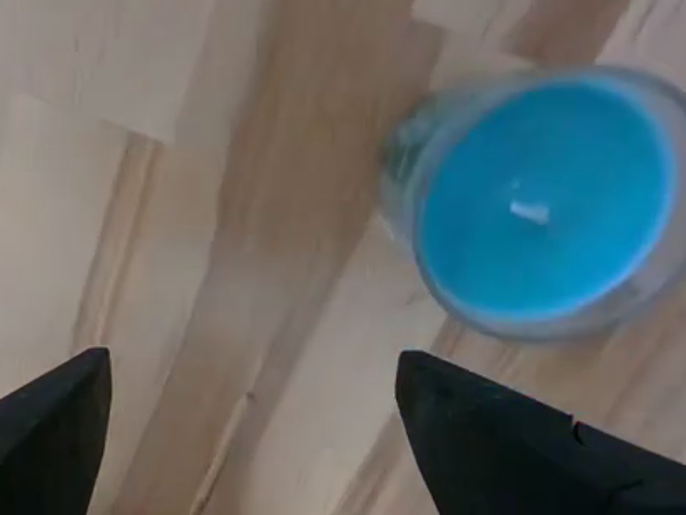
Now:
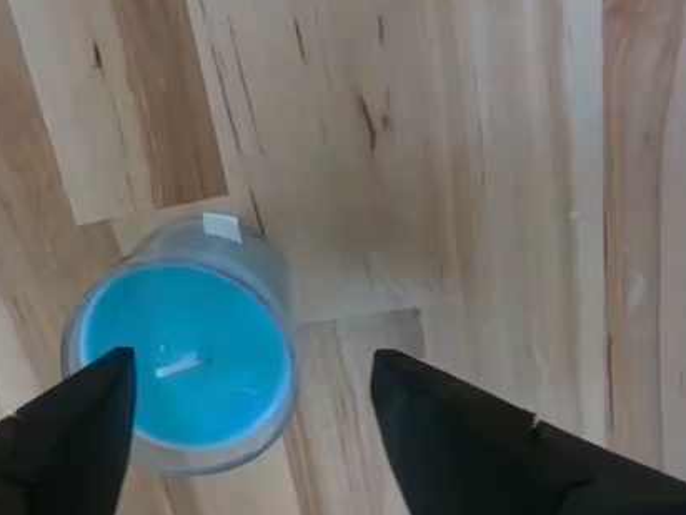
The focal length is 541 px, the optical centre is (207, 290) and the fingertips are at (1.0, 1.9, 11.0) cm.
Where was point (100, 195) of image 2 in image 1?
[459, 3]
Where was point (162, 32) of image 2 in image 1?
out of view
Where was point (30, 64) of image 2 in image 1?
out of view
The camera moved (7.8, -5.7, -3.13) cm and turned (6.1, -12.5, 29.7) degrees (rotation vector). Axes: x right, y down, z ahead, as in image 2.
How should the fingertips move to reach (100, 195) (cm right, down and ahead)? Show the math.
Match in image 1: (459, 3)
Lens distortion: small
With the camera's turn undone = (459, 3) rotated by (-6.1, 12.5, -29.7) degrees = (415, -70)
Shift in x = 415 − 100 = 315 px
Pixels from centre = 415 − 207 = 208 px
Depth = (focal length × move right − pixels from centre × move ahead) ÷ shift = (541 × 7.8 − 208 × (-3.13)) ÷ 315 = (4219.8 − (-651.04)) ÷ 315 = 4870.84 ÷ 315 = 15.5 cm
Right of the camera = (x − centre x) × depth ÷ focal length = (100 − 207) × 15.5 ÷ 541 = -3.1 cm
Down from the camera = (y − centre y) × depth ÷ focal length = (195 − 290) × 15.5 ÷ 541 = -2.7 cm
Offset = (right, down, depth) − fingertips = (-3.1, -2.7, 15.5) − (1.0, 1.9, 11.0) = (-4.1, -4.6, 4.5) cm
Between the fingers? no
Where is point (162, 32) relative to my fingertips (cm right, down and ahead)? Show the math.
Match in image 1: out of view, so can't triangulate
Estimated depth ≈ 13.7 cm
Right of the camera = (x − centre x) × depth ÷ focal length = (162 − 207) × 13.7 ÷ 541 = -1.1 cm
Down from the camera = (y − centre y) × depth ÷ focal length = (32 − 290) × 13.7 ÷ 541 = -6.5 cm
Offset = (right, down, depth) − fingertips = (-1.1, -6.5, 13.7) − (1.0, 1.9, 11.0) = (-2.1, -8.4, 2.7) cm
Between the fingers? no
